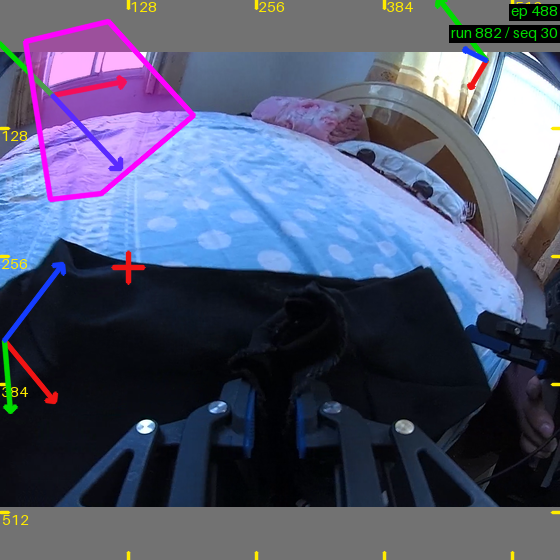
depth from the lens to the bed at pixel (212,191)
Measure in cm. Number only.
28.2
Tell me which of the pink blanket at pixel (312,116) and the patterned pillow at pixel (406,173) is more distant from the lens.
pink blanket
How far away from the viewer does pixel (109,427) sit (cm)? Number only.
7.4
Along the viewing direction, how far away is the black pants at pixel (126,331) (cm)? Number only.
10.7
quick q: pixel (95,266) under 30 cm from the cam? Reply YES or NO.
YES.
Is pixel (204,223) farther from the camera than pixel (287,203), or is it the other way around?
pixel (287,203)
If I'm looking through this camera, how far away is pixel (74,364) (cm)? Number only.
8.3
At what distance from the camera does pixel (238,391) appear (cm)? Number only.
8.4
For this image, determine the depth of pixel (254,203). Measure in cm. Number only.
28.2
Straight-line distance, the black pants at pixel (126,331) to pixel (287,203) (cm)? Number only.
25.7
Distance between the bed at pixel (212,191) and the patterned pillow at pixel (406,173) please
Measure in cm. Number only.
78.2
